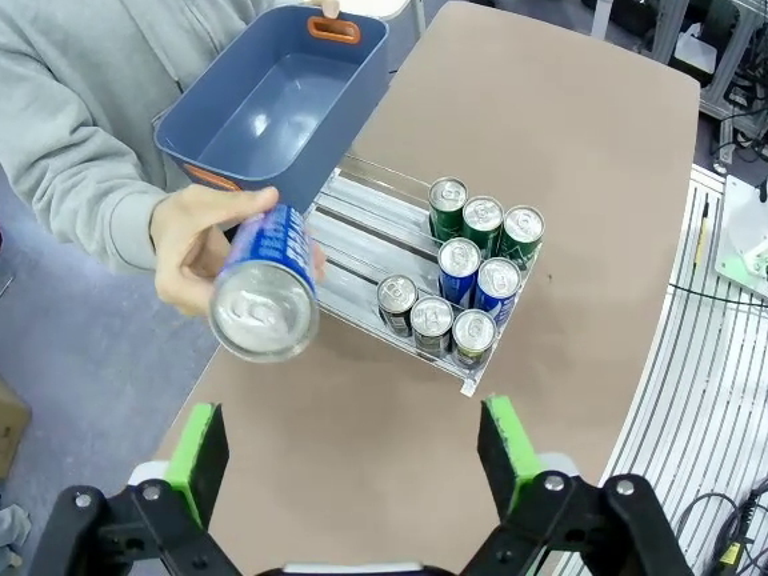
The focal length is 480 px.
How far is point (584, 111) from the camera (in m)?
0.790
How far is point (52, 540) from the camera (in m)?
0.070
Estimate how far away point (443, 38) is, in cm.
92.9
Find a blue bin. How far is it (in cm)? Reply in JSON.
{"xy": [274, 115], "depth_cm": 62.5}
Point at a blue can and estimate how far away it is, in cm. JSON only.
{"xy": [460, 256], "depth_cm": 56.8}
